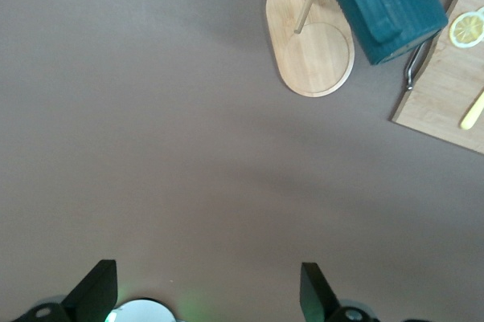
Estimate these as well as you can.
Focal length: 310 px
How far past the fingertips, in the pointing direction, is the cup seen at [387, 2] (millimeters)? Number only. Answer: 134
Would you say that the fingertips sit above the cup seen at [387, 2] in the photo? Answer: no
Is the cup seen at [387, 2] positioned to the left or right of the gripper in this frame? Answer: right
